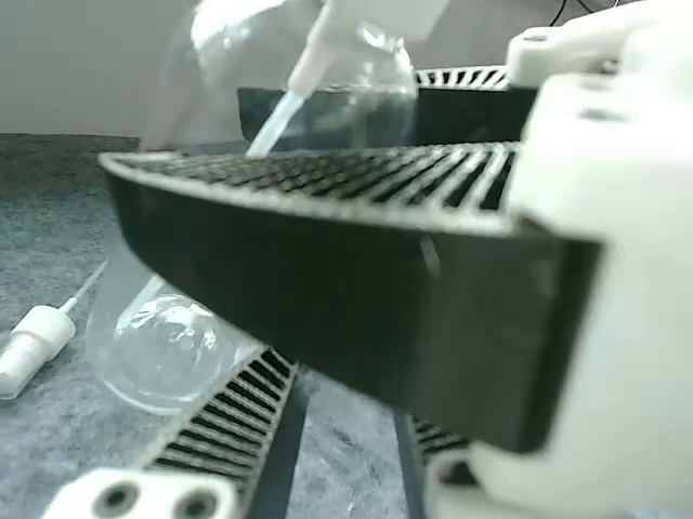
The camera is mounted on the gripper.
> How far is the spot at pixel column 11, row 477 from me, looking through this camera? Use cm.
Approx. 19.2 cm
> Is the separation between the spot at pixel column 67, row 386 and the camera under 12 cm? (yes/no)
No
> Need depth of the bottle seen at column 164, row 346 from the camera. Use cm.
Approx. 26.9 cm
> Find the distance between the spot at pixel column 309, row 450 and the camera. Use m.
Approx. 0.243 m
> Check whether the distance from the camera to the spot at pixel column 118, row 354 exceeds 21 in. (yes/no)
No
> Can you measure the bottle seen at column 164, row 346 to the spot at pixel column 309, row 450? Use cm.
Approx. 9.8 cm
